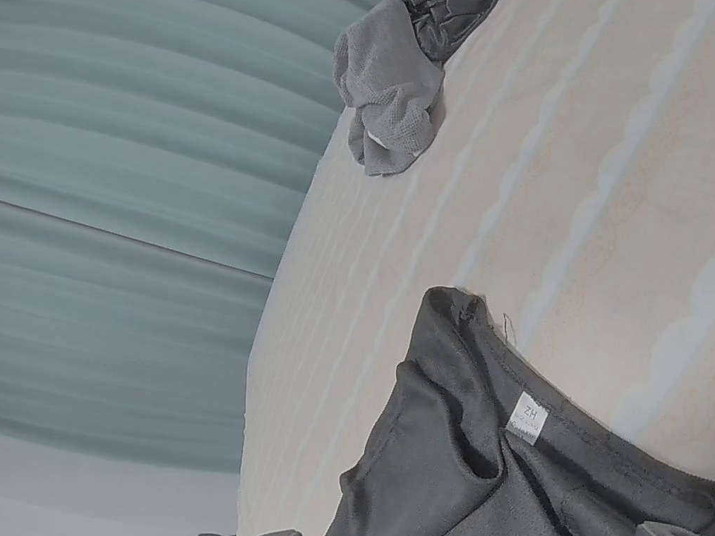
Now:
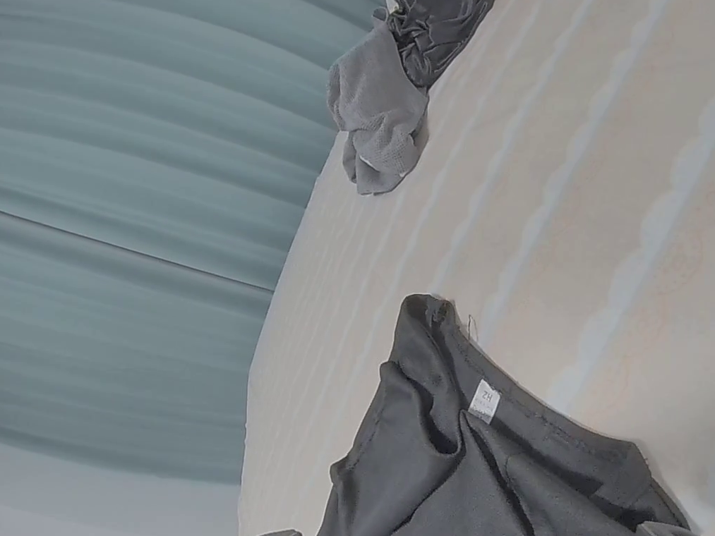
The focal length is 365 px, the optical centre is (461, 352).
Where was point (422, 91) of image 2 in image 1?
[437, 65]
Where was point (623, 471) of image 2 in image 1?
[714, 518]
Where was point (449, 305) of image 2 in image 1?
[480, 300]
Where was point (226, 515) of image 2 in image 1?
[225, 508]
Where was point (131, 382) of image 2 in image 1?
[130, 371]
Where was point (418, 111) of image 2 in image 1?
[433, 86]
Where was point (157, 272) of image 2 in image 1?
[155, 259]
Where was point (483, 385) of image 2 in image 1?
[526, 398]
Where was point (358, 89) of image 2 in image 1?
[368, 60]
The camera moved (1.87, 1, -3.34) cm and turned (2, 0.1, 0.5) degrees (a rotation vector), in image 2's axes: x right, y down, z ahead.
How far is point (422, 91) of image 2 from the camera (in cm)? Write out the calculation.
Match in image 1: (437, 65)
Lens distortion: too large to triangulate
Depth: about 41.6 cm
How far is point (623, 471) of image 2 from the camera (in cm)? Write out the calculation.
Match in image 1: (714, 518)
Lens distortion: too large to triangulate
Depth: about 12.5 cm
